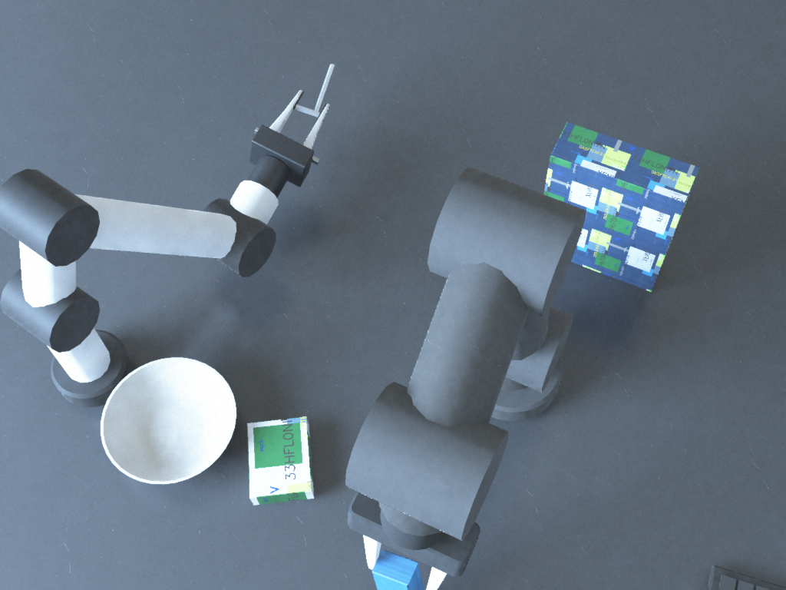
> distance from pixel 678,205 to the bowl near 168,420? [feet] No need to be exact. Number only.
2
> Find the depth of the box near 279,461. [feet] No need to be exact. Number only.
4
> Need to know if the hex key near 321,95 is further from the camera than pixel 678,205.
Yes.
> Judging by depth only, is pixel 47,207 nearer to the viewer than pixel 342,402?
Yes.
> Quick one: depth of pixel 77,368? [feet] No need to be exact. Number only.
4
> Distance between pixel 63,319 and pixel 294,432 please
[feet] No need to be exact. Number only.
1
